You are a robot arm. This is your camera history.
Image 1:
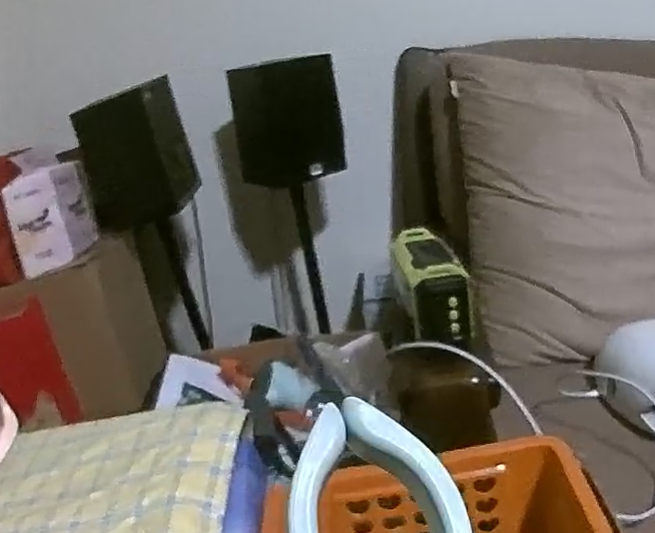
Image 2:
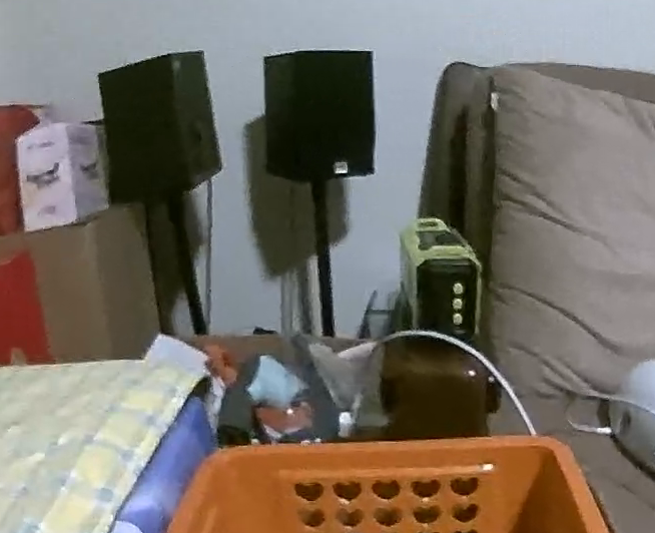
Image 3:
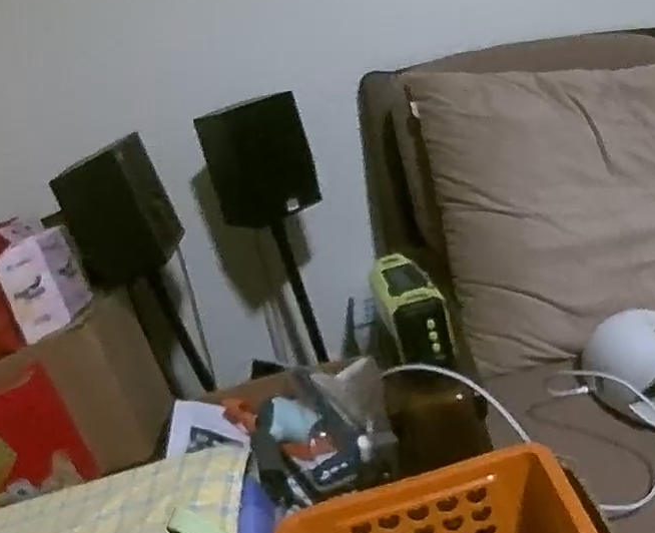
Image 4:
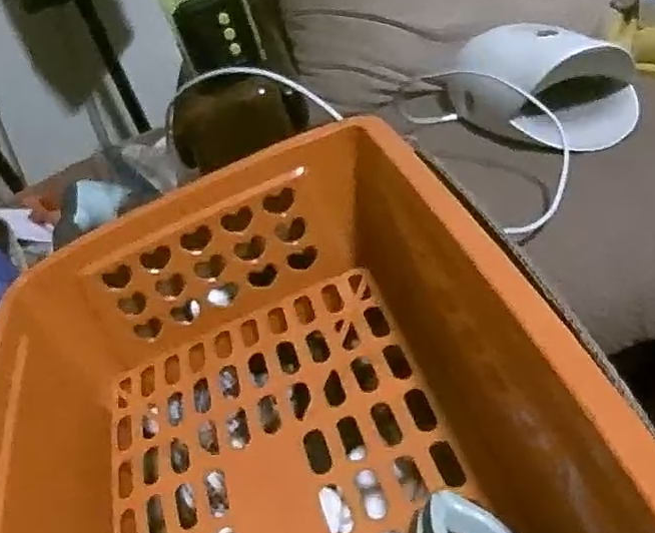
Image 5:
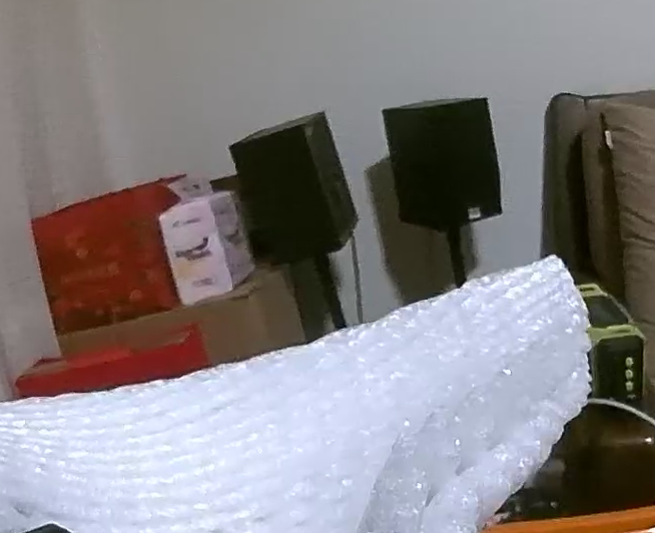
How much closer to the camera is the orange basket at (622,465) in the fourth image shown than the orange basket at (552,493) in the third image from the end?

29.0 centimeters.

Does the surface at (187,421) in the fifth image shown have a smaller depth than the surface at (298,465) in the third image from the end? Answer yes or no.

Yes.

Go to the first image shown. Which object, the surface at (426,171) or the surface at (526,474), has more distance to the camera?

The surface at (426,171).

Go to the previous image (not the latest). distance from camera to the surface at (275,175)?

34.6 centimeters.

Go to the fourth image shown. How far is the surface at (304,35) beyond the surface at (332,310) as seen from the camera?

41.8 centimeters.

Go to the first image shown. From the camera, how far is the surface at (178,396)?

86.8 centimeters.

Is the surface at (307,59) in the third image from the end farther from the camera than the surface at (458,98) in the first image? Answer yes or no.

Yes.

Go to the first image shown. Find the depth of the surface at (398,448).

11.9 centimeters.

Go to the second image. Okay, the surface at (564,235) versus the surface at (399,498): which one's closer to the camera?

The surface at (399,498).

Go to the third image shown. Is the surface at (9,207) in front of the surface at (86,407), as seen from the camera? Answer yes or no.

No.

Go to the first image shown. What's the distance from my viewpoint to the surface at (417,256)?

66.1 centimeters.

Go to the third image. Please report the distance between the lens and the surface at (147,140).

124.6 centimeters.

